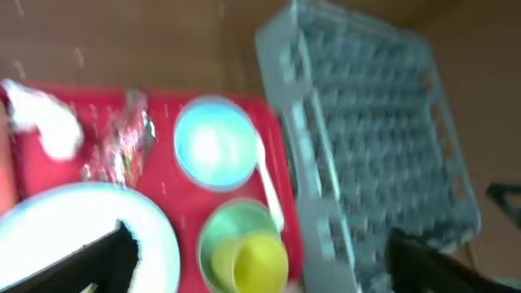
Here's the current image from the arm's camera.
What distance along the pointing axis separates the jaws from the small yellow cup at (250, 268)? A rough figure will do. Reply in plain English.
The along-axis distance from the fingertips to the small yellow cup at (250, 268) works out to 0.16 meters.
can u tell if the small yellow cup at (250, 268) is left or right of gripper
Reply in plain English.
Horizontally, the small yellow cup at (250, 268) is offset from the gripper to the left.
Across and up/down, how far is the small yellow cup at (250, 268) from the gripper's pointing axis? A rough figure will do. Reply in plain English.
The in-plane displacement from the gripper axis to the small yellow cup at (250, 268) amounts to 0.01 meters to the left and 0.21 meters down.
